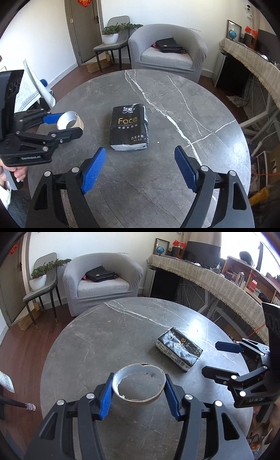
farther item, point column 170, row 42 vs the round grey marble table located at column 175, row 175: point column 170, row 42
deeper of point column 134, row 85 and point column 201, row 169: point column 134, row 85
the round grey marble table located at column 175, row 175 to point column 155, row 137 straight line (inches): 2.6
